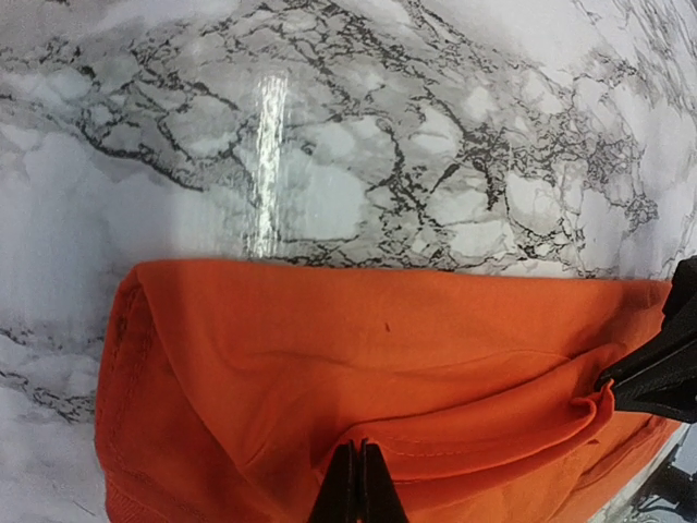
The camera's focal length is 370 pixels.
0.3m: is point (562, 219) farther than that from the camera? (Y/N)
N
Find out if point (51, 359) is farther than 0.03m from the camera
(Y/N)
Y
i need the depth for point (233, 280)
0.087m
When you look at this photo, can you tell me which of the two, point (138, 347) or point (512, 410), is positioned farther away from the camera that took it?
Point (512, 410)
